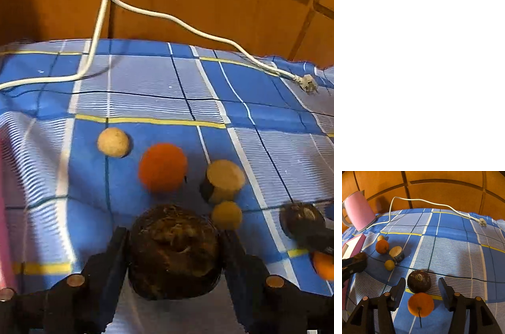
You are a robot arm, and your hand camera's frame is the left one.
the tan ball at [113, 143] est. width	3.0cm
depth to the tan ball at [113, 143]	19.7cm
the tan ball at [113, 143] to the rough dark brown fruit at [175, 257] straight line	12.4cm
